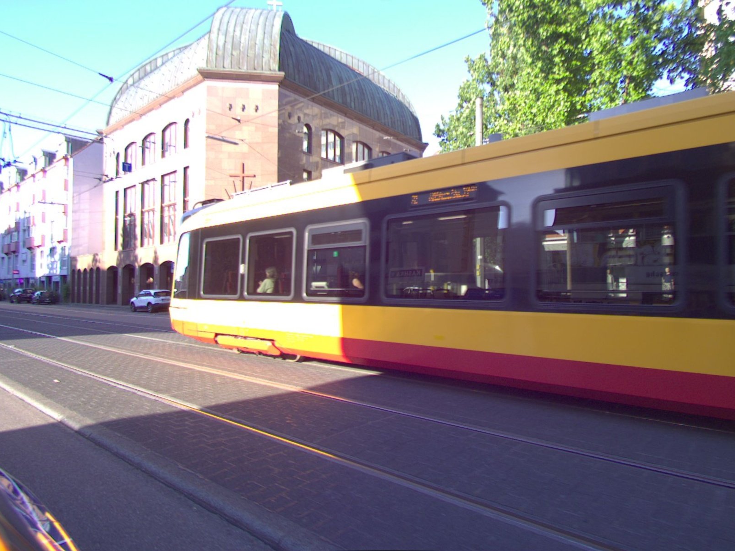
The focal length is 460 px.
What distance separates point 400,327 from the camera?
651cm

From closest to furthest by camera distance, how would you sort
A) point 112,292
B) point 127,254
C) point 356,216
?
point 356,216 → point 127,254 → point 112,292

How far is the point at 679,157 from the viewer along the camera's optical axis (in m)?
4.23

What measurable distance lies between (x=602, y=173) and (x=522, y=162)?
3.04ft

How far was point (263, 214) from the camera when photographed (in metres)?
8.86

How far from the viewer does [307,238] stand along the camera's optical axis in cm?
1142

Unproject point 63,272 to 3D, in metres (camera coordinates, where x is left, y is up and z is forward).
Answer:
(34.12, 0.33, 53.37)

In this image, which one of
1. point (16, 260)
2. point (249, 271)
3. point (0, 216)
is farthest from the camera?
point (0, 216)

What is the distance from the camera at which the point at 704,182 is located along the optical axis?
13.7 ft

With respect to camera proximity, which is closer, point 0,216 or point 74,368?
point 74,368

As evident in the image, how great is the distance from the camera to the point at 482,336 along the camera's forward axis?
5.67 metres

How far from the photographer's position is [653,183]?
4.48 metres

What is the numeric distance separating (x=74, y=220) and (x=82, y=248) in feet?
10.3

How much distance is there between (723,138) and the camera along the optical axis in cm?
413

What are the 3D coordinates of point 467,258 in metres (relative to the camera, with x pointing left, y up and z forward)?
(-1.72, 0.28, 7.73)

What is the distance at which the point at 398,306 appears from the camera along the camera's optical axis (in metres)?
6.55

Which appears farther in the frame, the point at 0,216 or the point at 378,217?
the point at 0,216

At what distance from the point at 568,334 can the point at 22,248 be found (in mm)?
78384

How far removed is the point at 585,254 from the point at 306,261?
25.8ft

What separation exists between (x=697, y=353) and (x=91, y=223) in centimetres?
6037

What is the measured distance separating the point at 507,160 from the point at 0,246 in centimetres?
9012

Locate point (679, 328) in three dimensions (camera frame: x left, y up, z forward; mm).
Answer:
(-2977, -494, 4233)

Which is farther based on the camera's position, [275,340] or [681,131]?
[275,340]
